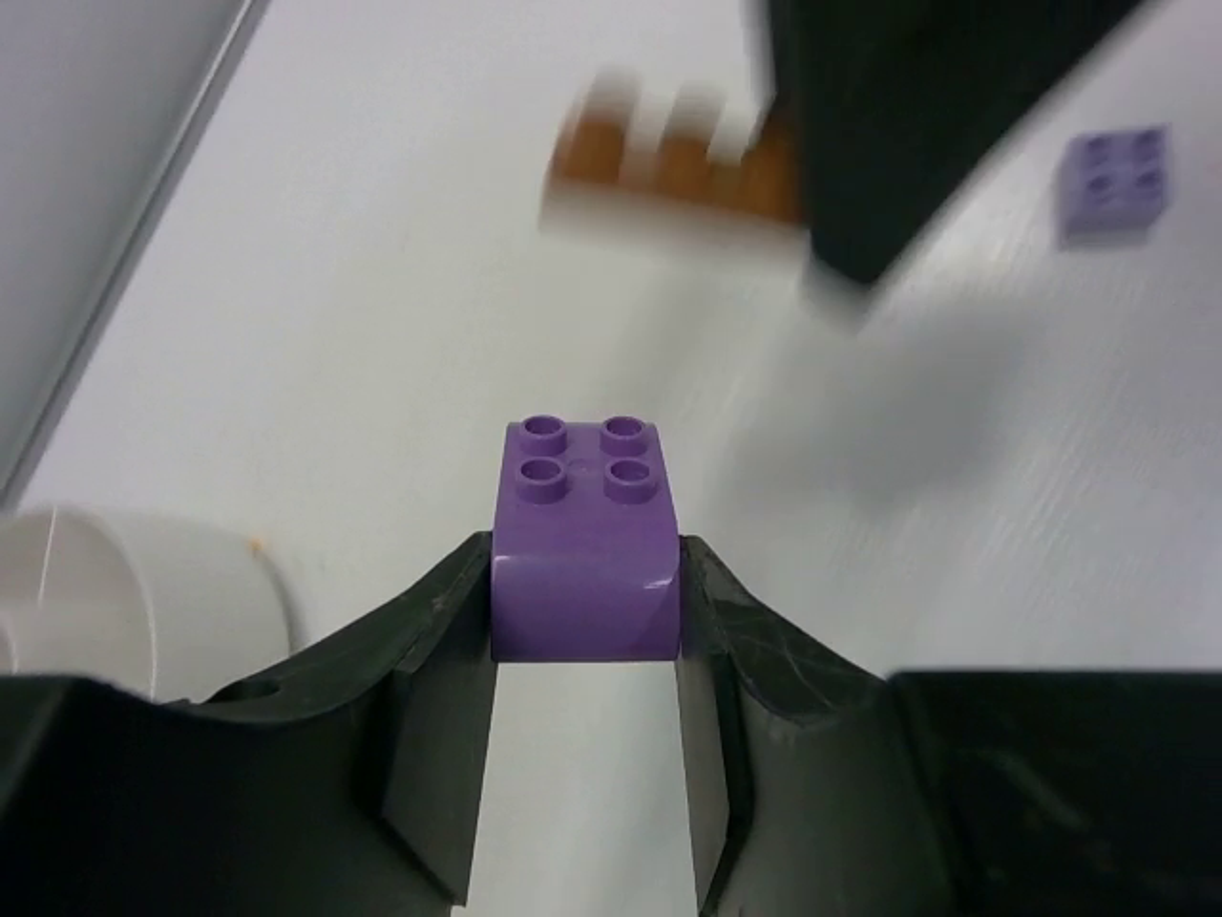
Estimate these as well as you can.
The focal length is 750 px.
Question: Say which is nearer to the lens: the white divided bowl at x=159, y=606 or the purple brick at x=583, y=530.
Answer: purple brick

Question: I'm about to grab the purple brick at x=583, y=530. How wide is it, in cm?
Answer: 3.1

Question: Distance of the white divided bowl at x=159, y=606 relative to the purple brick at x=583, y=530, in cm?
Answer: 25.4

